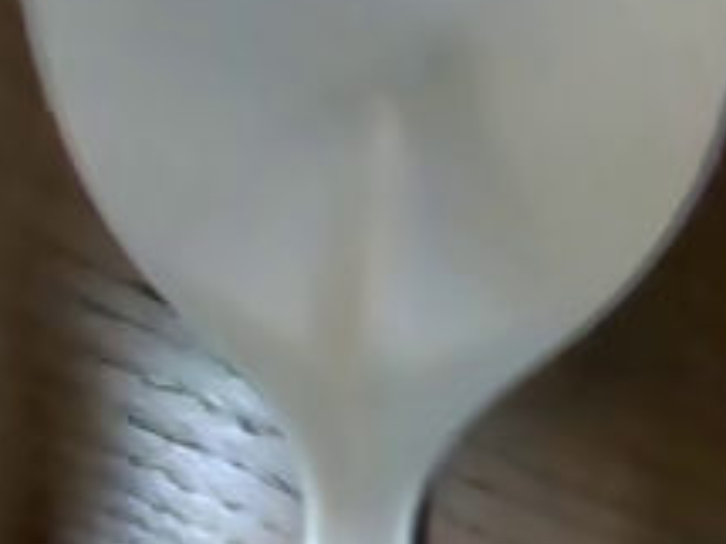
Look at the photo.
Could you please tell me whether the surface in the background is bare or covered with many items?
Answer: The visible parts of the surface look bare.
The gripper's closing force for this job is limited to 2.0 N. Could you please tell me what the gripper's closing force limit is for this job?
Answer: The closing force limit is 2.0 N.
camera to the surface at (707, 498) distance pls
Tell me briefly.
Answer: Maybe 0.085 meters.
Report the depth value at the white spoon at (390, 55). Tell me briefly.
Answer: Depth: 0.069 meters.
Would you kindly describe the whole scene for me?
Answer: A pale, off-white object with a broad rounded part narrowing to a neck, much like a plastic spoon, fills most of the view. Behind it is a brown, wood-like surface with dark grain lines and a bright patch of glare at the lower left. The picture is rather blurry.
Could you work out the distance between the surface at (707, 498) and the white spoon at (390, 55)? Tell me briefly.
Answer: 0.044 meters
